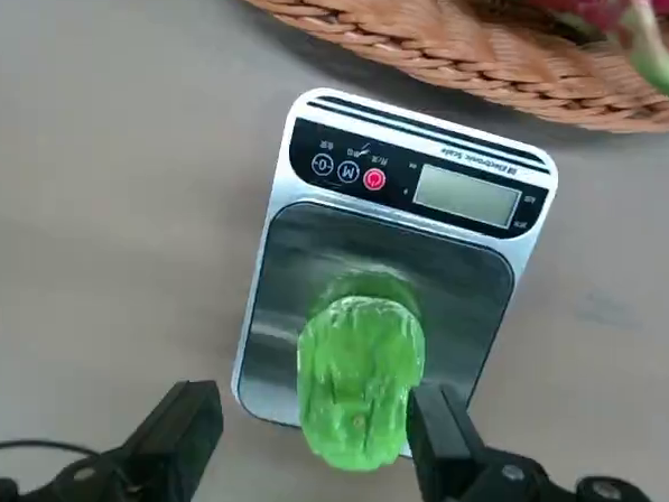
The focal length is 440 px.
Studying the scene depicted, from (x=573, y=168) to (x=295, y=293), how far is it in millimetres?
173

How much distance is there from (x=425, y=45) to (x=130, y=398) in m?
0.298

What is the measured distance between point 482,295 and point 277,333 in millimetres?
120

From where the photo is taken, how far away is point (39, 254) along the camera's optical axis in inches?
11.27

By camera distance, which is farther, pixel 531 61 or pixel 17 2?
pixel 17 2

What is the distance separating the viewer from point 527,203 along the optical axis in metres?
0.229

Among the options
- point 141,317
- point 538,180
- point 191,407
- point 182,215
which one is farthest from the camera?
point 141,317

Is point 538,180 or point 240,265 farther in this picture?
point 240,265

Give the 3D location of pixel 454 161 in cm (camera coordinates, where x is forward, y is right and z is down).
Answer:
(22.8, 6.4, -4.7)

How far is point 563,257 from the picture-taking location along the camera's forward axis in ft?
0.843

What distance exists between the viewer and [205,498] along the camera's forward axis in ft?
1.097

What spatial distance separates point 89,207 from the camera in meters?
0.274

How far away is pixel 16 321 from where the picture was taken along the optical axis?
11.91 inches

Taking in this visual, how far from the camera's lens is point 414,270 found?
24.2 cm

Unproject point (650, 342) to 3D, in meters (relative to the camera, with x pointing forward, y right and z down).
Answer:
(0.268, 0.201, 0.058)

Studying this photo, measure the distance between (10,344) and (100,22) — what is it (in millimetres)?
226

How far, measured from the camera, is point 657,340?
0.875 ft

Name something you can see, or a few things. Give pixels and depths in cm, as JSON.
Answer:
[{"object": "green apple", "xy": [360, 380], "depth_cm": 18.4}, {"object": "white electronic scale", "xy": [405, 223], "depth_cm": 23.9}]
